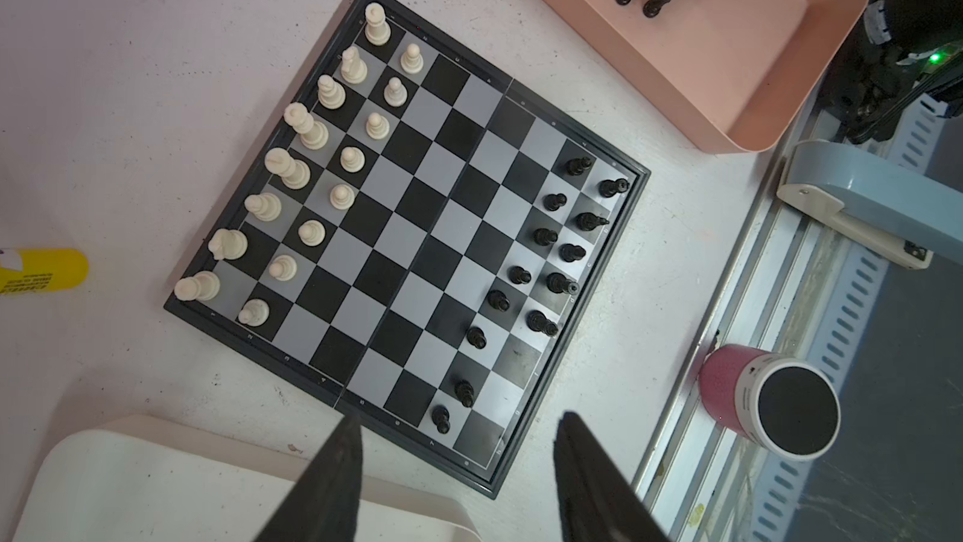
fingertip-to-white men @ (306, 131) lateral offset - Left: 9.0cm
side offset from the fingertips to the black men @ (546, 237) - Right: 6.7cm
forward gripper travel left to the black men @ (546, 237) - 18.5cm
TCP to the white men @ (306, 131) along tool axis - 18.5cm
